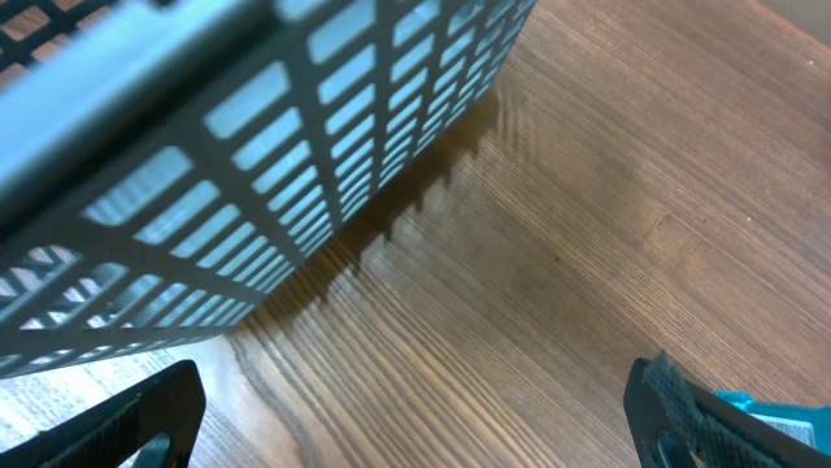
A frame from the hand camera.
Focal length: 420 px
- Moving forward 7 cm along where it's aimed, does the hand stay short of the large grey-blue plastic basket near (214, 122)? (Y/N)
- N
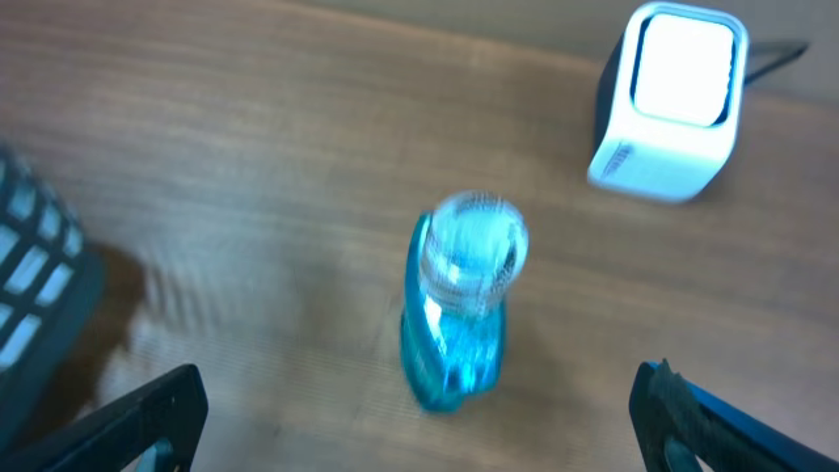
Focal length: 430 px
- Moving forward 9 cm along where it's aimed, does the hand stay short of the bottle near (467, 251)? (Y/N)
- N
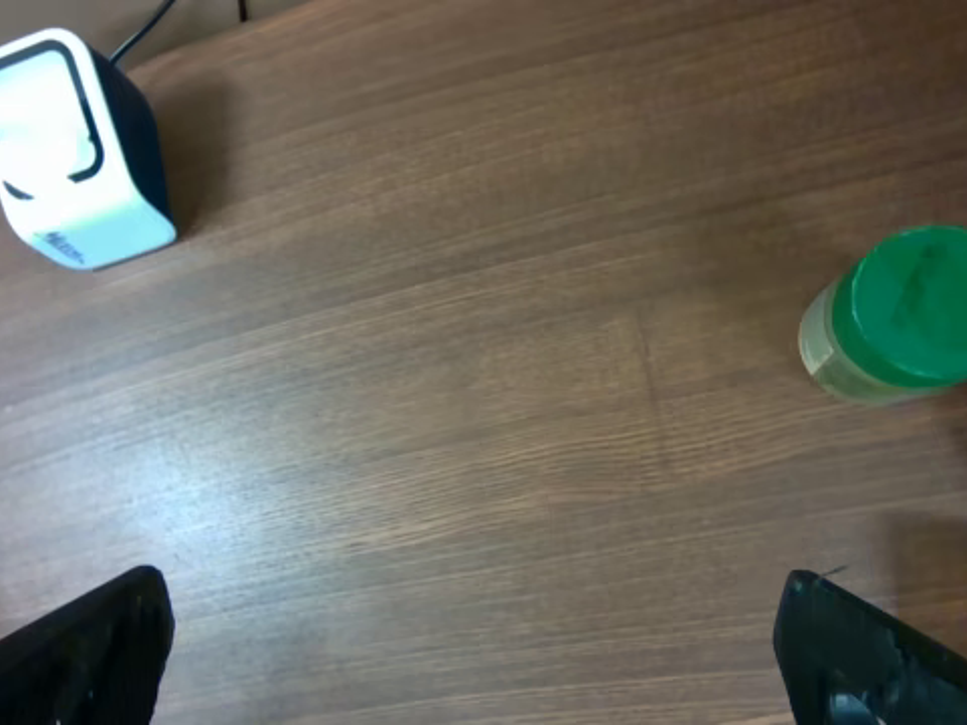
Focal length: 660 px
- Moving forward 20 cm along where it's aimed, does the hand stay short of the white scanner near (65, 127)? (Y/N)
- Y
